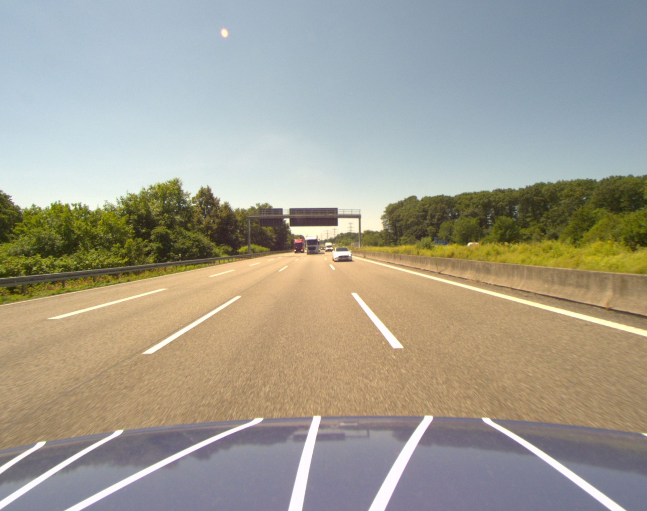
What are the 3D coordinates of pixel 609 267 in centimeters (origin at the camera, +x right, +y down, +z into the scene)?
(727, 30, 858)

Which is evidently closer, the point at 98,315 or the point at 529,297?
the point at 98,315

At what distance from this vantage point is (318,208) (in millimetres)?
59496

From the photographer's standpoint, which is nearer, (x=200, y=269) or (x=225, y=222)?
(x=200, y=269)

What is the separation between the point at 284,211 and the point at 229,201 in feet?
35.0

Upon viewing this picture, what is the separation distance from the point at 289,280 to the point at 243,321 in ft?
29.1

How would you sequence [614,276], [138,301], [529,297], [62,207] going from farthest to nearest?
[62,207] > [138,301] > [529,297] > [614,276]

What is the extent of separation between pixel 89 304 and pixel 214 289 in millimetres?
4410

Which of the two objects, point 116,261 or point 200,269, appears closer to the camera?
point 116,261

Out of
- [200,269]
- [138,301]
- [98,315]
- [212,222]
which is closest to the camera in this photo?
[98,315]

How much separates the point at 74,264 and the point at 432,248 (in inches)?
894

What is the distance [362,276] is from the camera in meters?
17.7

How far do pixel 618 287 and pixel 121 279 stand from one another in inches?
904

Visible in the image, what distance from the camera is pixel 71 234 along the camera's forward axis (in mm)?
21250

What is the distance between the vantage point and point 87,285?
53.6ft

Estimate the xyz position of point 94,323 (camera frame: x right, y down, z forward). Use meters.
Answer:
(-5.52, 1.63, 7.83)

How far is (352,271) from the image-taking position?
20854mm

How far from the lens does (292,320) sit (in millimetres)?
7601

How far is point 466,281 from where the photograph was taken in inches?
537

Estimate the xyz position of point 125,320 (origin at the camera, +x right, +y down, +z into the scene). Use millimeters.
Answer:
(-4926, 1607, 8085)

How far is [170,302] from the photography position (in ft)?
35.1

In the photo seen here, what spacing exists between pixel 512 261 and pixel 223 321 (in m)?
9.94

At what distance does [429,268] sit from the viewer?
1837 cm
